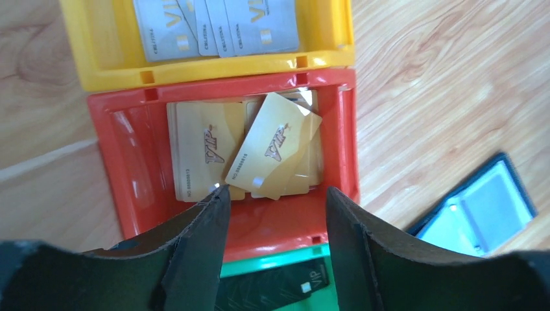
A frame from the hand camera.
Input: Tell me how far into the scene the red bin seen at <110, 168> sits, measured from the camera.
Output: The red bin seen at <110, 168> sits about 6.6 inches away.
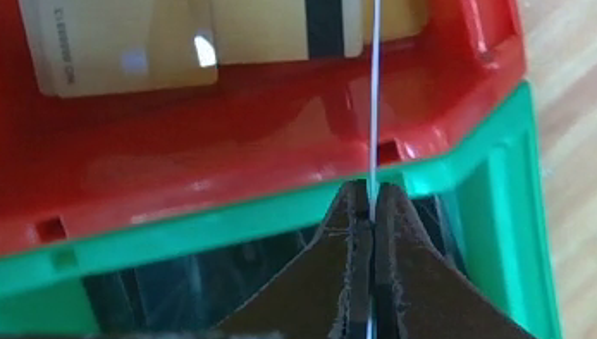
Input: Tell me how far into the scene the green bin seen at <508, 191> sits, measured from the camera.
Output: The green bin seen at <508, 191> sits about 9.6 inches away.
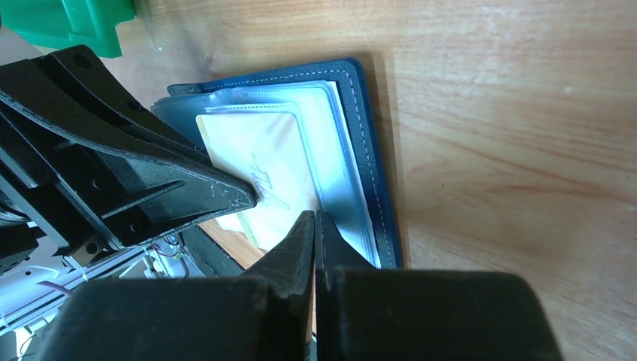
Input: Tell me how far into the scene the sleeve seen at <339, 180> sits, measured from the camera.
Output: The sleeve seen at <339, 180> sits about 5.0 inches away.
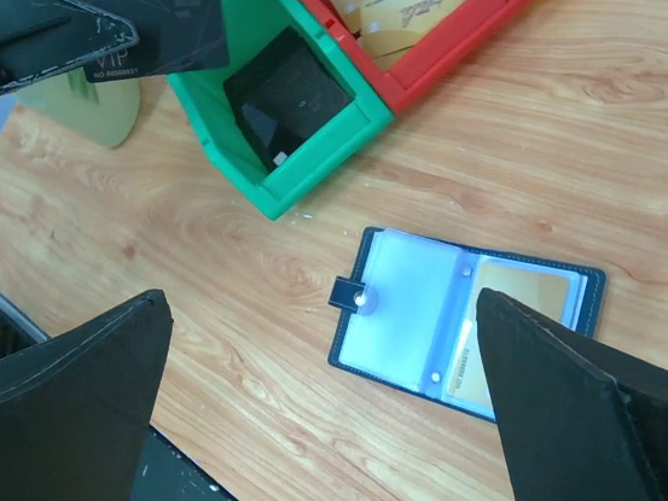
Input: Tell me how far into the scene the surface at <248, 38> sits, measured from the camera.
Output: The surface at <248, 38> sits about 18.1 inches away.
